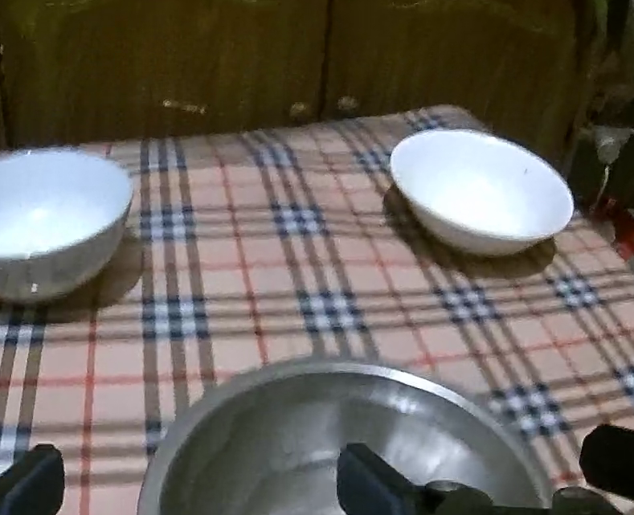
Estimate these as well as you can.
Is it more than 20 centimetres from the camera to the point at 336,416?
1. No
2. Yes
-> 2
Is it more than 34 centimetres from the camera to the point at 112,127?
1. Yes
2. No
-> 1
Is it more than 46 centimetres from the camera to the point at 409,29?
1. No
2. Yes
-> 2
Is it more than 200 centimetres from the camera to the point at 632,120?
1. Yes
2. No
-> 2
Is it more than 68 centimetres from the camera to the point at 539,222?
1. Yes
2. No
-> 2
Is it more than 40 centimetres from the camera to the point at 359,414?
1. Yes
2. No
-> 2
